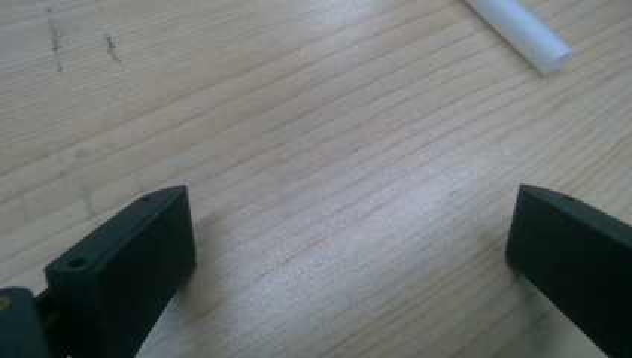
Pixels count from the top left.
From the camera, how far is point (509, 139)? Roughly 12 centimetres
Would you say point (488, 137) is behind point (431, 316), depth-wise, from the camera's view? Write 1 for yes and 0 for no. 1
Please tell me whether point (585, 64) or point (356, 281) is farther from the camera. Point (585, 64)
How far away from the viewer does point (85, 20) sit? Roughly 14 centimetres
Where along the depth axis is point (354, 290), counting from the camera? Roughly 9 centimetres
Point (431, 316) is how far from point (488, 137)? Roughly 7 centimetres
